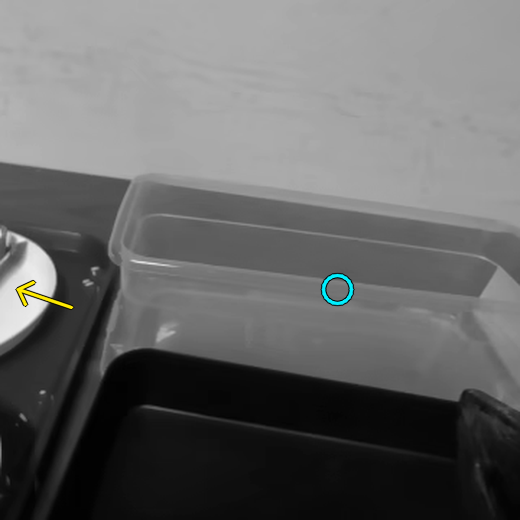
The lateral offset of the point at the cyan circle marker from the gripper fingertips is 7 centimeters to the right.
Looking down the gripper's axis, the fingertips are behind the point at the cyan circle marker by 16 centimeters.
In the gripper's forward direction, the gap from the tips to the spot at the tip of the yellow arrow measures 25 centimeters.
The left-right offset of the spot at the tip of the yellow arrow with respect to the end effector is 16 centimeters to the left.
